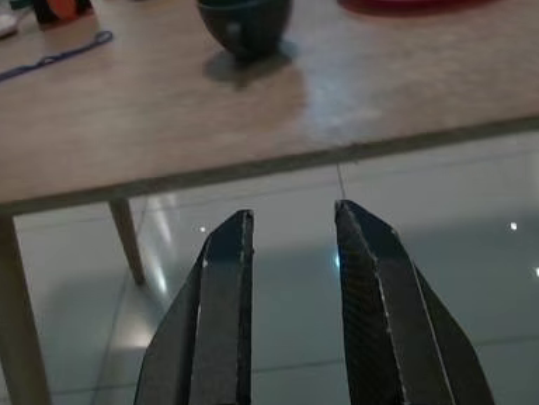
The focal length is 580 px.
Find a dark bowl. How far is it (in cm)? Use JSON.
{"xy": [244, 10], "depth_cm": 53.4}
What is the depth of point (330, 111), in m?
0.475
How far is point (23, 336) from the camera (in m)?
0.690
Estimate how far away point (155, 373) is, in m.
0.072
